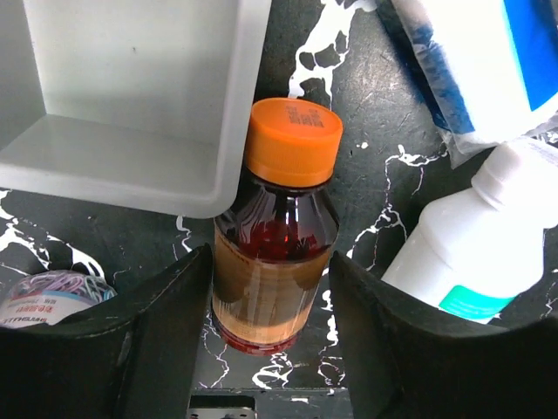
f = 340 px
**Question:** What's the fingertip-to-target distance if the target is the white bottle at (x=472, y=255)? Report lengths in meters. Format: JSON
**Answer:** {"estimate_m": 0.078}

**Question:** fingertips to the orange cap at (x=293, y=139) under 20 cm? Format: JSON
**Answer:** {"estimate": true}

